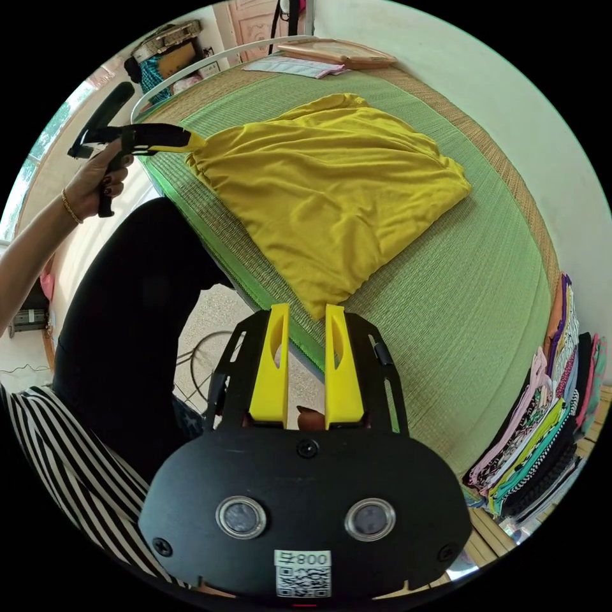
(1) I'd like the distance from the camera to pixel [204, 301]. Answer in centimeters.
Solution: 79.8 cm, roughly.
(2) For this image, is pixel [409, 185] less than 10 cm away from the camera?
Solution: Nope
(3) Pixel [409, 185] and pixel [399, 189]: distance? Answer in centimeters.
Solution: Looks like 2.8 cm.
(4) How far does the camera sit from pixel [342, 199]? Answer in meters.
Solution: I'd say 0.219 m.
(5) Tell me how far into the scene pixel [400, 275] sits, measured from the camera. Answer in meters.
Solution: 0.233 m or so.
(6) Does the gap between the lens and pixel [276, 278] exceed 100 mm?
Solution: Yep
